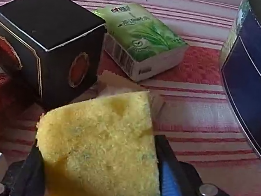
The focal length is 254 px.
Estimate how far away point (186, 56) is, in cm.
22.5
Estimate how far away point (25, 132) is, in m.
0.155
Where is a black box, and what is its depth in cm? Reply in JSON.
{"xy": [52, 43], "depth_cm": 13.8}
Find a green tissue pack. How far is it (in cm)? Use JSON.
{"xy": [142, 39], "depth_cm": 19.3}
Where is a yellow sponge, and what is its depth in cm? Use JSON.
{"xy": [97, 134], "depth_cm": 9.5}
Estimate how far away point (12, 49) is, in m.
0.158
